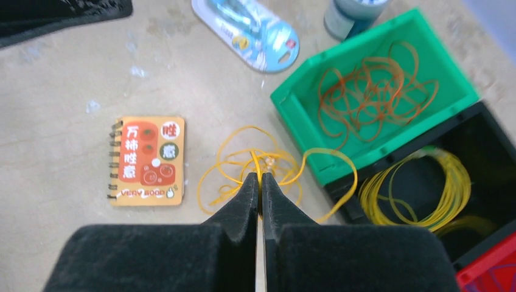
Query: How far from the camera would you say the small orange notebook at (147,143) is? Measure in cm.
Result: About 30.8 cm.
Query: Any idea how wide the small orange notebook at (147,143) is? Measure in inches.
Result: About 3.2 in.
